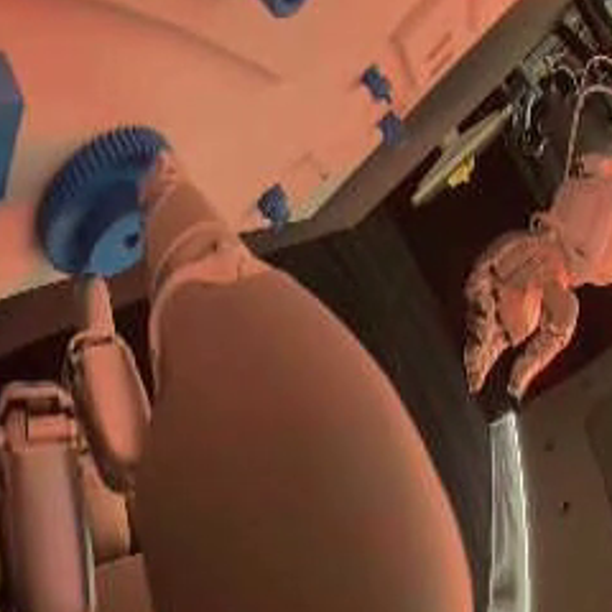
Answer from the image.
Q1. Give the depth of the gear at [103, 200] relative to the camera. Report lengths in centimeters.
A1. 10.0 centimeters

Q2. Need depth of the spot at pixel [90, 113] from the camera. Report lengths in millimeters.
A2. 85 millimeters

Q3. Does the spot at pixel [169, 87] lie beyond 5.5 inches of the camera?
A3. no

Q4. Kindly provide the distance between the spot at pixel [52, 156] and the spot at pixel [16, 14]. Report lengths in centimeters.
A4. 4.4 centimeters

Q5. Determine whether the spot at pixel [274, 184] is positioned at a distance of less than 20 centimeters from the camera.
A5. no

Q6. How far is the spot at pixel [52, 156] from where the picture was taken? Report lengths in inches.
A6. 3.3 inches

